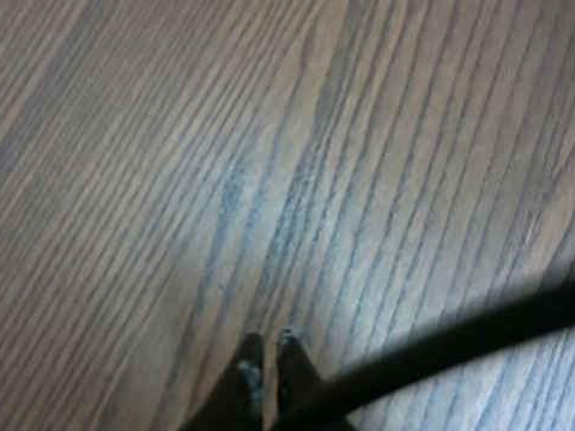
<question>What's the spatial distance between pixel 113,389 and pixel 471,248? In millimeters, please.</question>
<answer>150</answer>
<question>What is the Euclidean distance between pixel 322,174 and pixel 132,347? In millimeters, please.</question>
<answer>101</answer>
<question>What is the Euclidean distance between pixel 422,249 and pixel 290,29? In millimeters, please.</question>
<answer>110</answer>
<question>How much distance separates the camera from pixel 290,29? In millimeters, please.</question>
<answer>172</answer>
